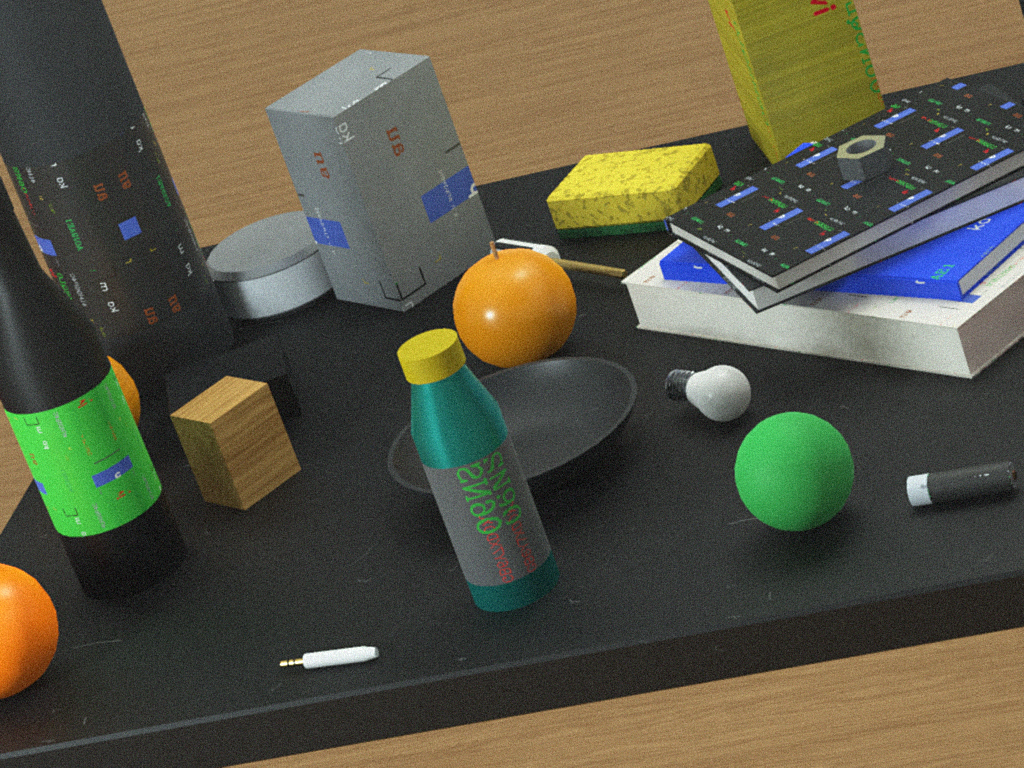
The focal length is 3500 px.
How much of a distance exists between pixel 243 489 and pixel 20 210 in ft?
8.95

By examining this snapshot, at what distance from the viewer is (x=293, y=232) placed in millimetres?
2133

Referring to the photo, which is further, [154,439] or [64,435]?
[154,439]

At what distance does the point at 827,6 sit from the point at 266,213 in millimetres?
2313

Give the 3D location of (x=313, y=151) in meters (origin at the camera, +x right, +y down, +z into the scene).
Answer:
(-0.116, -0.136, 2.041)

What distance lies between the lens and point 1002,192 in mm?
1820

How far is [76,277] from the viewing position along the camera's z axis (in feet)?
6.72

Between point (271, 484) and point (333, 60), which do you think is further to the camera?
point (333, 60)

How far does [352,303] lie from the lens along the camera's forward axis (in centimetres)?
209.8

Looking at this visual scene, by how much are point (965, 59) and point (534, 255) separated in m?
2.15

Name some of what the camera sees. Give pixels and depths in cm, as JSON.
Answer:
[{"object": "plug", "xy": [333, 657], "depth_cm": 170.1}, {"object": "ball", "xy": [794, 471], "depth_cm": 164.1}]

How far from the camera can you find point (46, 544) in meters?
1.94

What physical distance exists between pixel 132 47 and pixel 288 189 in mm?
793

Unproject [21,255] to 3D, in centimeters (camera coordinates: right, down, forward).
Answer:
(-25.0, -6.5, 178.2)

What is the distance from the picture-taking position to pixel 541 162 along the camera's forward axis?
412.5 centimetres

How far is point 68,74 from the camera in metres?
1.99

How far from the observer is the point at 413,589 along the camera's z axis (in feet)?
5.74

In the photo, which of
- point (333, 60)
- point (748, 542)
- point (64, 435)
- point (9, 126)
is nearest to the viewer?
point (748, 542)
